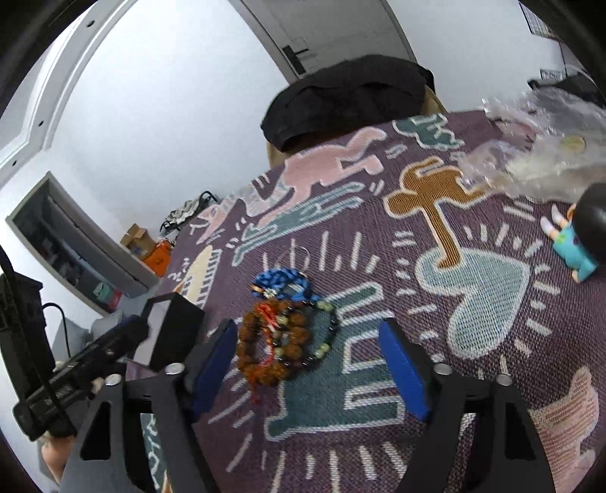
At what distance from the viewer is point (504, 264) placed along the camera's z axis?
0.506 feet

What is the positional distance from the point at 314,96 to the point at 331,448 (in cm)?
69.0

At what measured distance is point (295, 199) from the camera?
0.395 meters

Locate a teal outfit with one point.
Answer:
(576, 243)

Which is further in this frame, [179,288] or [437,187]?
[179,288]

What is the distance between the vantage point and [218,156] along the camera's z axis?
1604 mm

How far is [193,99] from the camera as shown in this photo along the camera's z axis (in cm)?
123.7

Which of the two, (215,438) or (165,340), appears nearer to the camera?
(215,438)

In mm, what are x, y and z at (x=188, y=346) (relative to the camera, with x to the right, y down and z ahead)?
(-166, 119, 281)

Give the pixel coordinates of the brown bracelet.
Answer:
(271,349)

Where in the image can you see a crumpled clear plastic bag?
[538,163]

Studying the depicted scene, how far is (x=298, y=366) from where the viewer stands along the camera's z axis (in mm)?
190

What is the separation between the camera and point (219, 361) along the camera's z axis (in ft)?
0.287

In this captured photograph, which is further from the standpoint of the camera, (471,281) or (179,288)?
(179,288)

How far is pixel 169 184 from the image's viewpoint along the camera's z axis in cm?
173.9

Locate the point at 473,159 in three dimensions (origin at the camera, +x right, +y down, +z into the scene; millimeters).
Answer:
(200, -122, 208)

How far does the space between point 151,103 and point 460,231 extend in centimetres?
204.8

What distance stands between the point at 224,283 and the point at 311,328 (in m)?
0.184

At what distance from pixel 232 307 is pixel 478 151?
15.13 inches

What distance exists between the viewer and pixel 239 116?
54.55 inches
